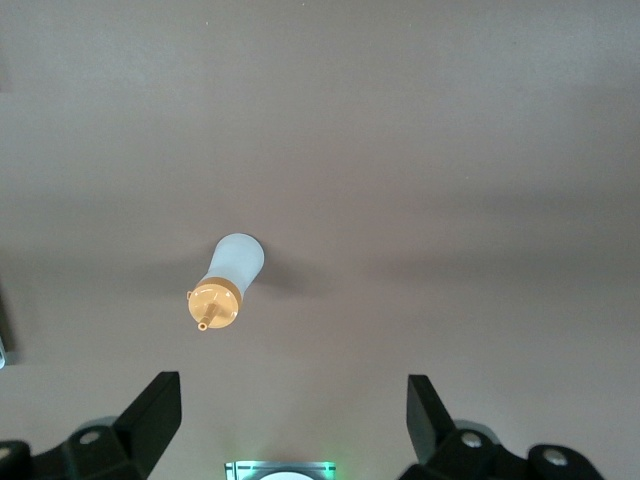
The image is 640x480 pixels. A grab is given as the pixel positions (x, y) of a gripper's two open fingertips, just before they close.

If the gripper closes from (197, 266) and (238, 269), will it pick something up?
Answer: No

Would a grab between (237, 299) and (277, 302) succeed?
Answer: No

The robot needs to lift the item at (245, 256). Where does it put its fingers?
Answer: [[188, 322], [238, 319]]

